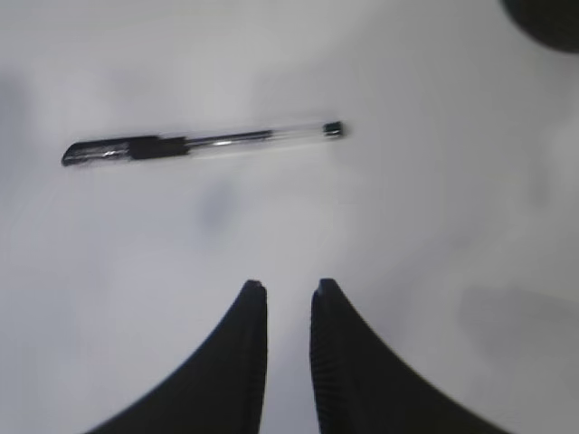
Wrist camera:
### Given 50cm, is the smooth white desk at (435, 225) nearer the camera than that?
yes

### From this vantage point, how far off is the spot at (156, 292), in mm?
I'd estimate 243mm.

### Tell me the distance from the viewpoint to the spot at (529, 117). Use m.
That's 0.224m.

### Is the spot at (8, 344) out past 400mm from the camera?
no

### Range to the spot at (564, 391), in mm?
224mm or so.

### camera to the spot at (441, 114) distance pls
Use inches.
Estimated at 9.0in.

